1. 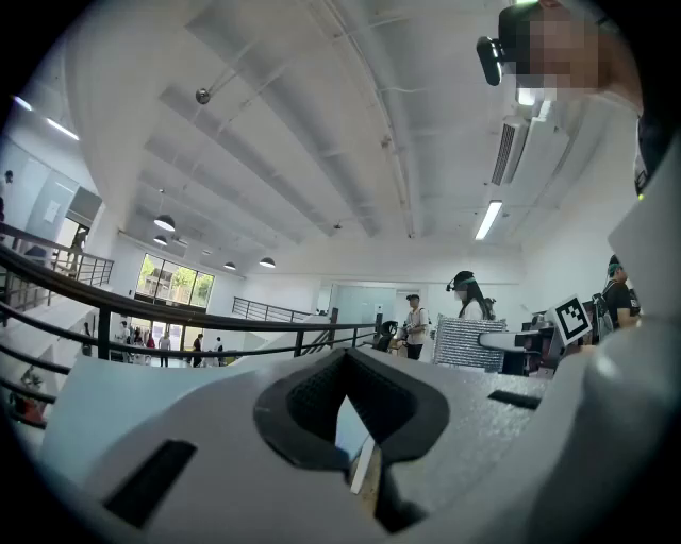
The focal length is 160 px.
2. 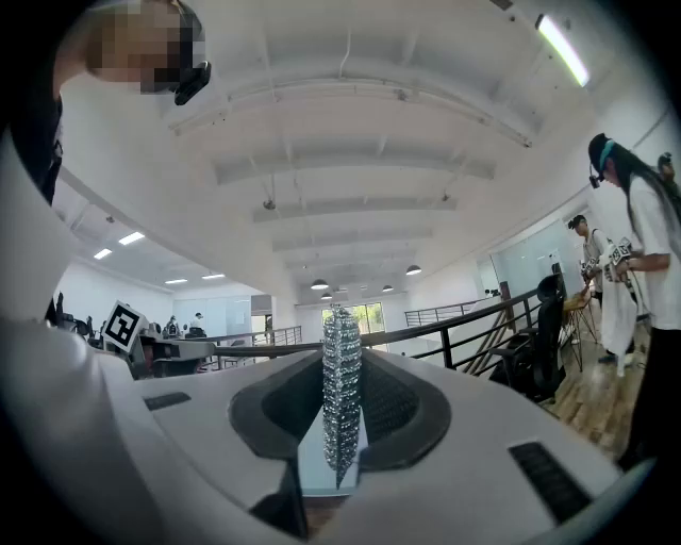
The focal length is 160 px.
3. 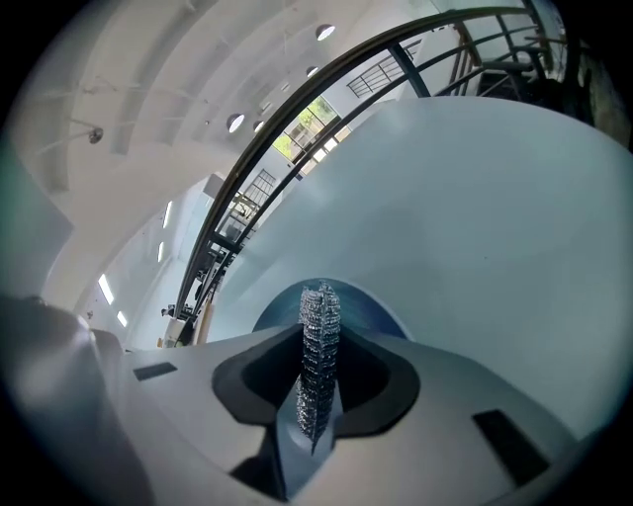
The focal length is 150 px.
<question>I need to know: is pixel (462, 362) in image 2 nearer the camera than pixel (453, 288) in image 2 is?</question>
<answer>Yes.</answer>
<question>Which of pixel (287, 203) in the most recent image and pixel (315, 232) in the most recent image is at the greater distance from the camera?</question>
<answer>Pixel (287, 203) in the most recent image.</answer>
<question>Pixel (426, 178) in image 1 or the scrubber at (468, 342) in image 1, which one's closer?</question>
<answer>The scrubber at (468, 342) in image 1.</answer>
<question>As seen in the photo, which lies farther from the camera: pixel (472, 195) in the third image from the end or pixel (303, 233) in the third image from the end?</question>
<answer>Pixel (303, 233) in the third image from the end.</answer>
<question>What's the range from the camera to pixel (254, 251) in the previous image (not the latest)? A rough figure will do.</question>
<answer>12 ft.</answer>
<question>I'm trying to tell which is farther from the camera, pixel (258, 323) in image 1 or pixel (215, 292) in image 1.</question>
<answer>Pixel (215, 292) in image 1.</answer>
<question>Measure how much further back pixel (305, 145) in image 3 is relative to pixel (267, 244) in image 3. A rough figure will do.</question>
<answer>17 ft.</answer>
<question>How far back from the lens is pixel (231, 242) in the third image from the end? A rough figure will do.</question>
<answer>18 ft.</answer>
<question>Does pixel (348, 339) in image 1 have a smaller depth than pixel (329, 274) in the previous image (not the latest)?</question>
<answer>Yes.</answer>
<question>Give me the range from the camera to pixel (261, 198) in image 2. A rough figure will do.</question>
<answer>10 ft.</answer>
